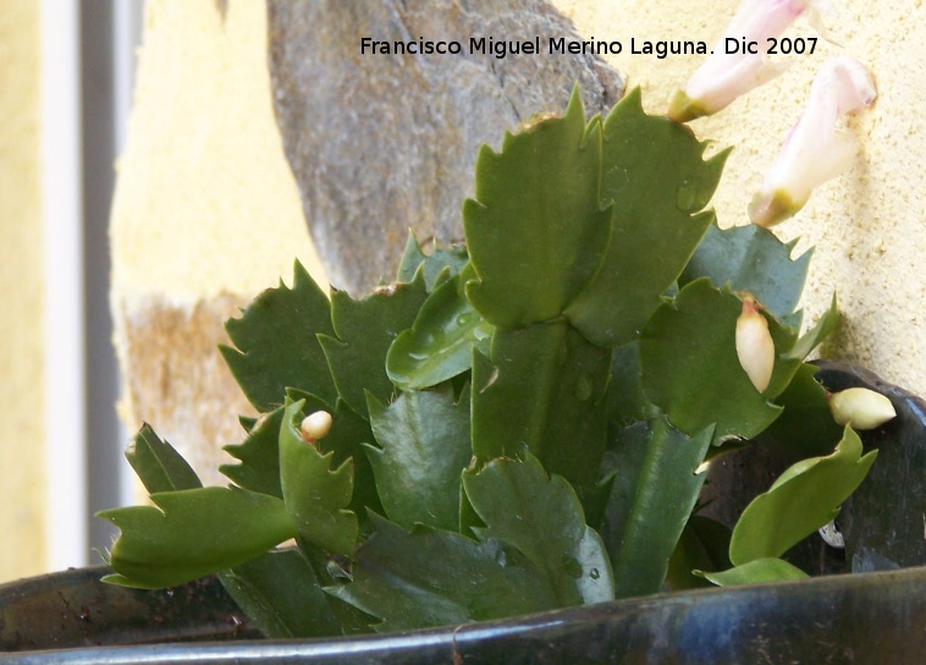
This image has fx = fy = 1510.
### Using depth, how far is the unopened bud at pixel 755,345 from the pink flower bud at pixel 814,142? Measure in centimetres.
7.0 centimetres.

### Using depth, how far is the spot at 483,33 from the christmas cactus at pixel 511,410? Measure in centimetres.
18.9 centimetres.

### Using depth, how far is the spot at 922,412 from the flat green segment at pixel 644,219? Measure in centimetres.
7.2 centimetres.

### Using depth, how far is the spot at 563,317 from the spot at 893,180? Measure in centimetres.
9.2 centimetres.

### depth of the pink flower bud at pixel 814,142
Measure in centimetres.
32.9 centimetres.

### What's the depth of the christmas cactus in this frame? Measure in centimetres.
28.9 centimetres.

